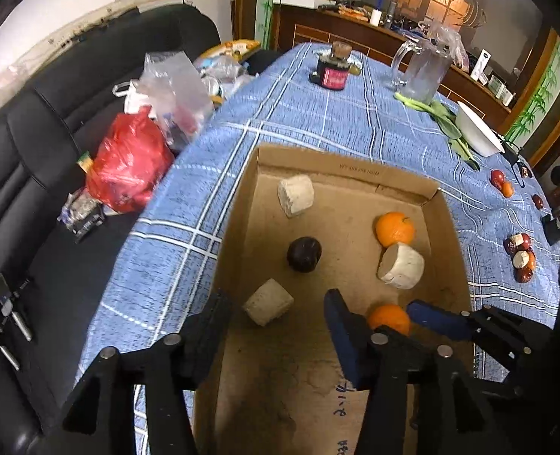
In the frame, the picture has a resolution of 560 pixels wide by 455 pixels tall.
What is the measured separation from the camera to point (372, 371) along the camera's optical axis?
0.061m

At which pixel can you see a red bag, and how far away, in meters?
(127, 169), 0.448 meters

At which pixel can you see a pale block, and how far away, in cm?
(268, 306), 13.8 cm

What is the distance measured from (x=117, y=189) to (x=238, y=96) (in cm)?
39.0

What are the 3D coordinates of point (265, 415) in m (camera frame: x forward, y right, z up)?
(0.119, -0.009, -0.128)

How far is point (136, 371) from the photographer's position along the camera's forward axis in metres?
0.059

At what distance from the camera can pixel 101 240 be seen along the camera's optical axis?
50.2 cm

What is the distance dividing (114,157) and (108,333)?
1.489 ft

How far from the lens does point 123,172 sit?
446 mm

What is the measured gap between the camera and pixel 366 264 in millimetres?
189

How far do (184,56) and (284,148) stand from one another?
65.2 centimetres

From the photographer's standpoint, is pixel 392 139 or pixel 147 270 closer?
pixel 147 270

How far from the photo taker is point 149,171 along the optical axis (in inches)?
19.42

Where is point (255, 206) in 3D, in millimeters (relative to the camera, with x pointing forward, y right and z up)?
(207, -22, 19)

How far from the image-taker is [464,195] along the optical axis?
26.4cm

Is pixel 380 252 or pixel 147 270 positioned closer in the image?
pixel 147 270

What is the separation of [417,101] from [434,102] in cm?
6.6

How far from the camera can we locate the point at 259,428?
4.45 inches
